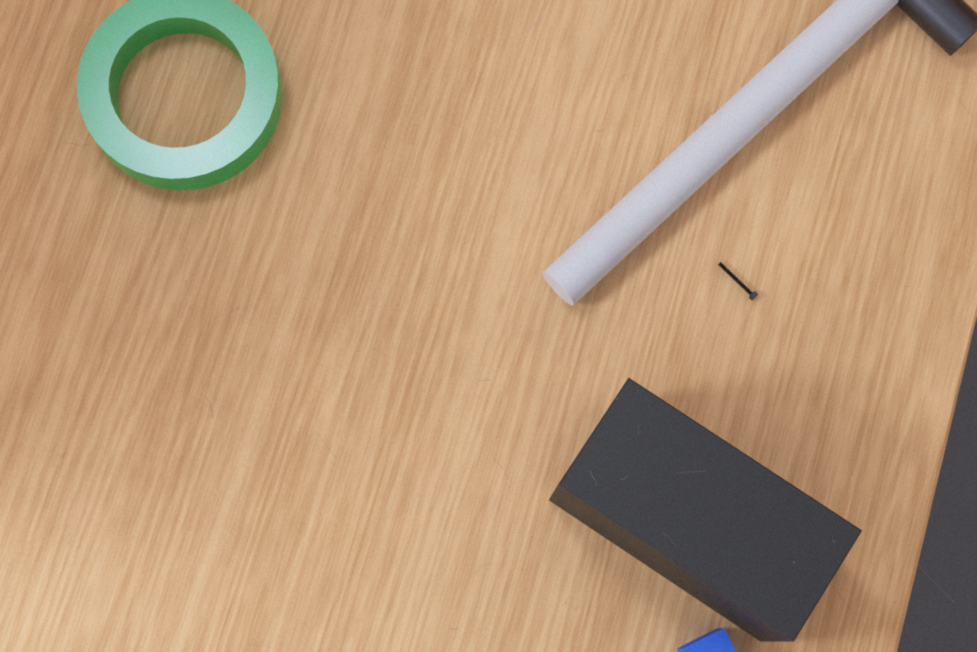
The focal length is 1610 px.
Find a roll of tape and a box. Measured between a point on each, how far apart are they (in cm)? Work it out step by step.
Roll of tape: pixel (203, 156), depth ≈ 88.4 cm
Box: pixel (705, 515), depth ≈ 78.5 cm
Difference in the image plane ≈ 32.1 cm
Depth difference = 88.4 - 78.5 = 9.9 cm
Straight-line distance = √(difference in the image plane² + depth difference²) = √(32.1² + 9.9²) = 33.6 cm
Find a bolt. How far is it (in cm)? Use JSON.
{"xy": [739, 282], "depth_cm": 89.6}
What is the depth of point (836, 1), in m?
0.913
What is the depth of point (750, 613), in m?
0.779
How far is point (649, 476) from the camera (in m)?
0.788
